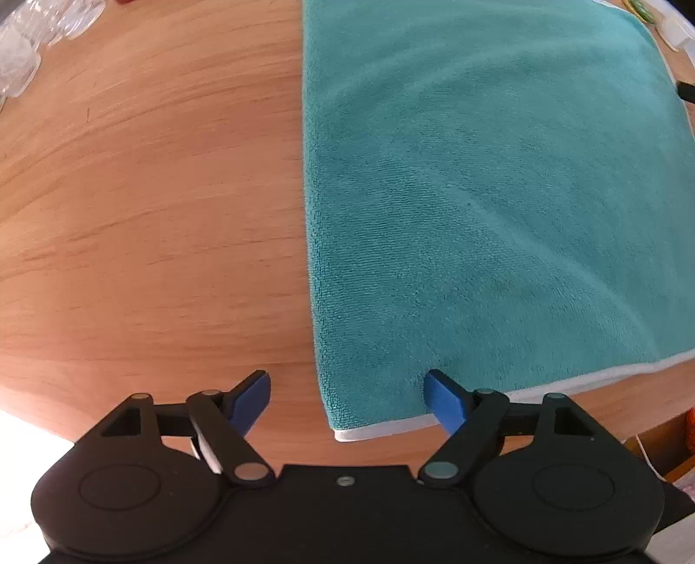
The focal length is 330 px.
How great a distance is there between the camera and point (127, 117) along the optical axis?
0.132 meters

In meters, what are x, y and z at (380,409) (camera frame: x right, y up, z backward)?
(0.015, -0.052, -0.146)

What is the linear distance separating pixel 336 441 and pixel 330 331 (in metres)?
0.058

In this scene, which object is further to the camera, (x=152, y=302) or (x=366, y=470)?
(x=152, y=302)

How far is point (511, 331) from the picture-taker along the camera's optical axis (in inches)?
5.79

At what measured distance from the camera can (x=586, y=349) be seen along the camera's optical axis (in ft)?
0.475

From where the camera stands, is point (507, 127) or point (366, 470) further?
point (507, 127)

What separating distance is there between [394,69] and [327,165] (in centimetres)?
6.3

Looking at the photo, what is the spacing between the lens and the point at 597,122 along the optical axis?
0.137 meters

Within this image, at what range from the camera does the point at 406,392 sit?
5.79 inches

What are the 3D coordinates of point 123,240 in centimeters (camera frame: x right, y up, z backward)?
(-11.7, 3.0, -14.0)

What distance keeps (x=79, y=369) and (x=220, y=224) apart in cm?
13.2

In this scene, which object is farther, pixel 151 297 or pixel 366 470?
pixel 151 297

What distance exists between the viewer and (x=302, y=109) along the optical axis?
13.5 centimetres

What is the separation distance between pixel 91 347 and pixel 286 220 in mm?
137

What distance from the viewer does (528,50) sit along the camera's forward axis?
0.130 m

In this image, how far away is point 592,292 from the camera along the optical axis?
5.61 inches

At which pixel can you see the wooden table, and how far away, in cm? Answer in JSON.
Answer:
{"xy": [152, 195], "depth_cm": 13.8}
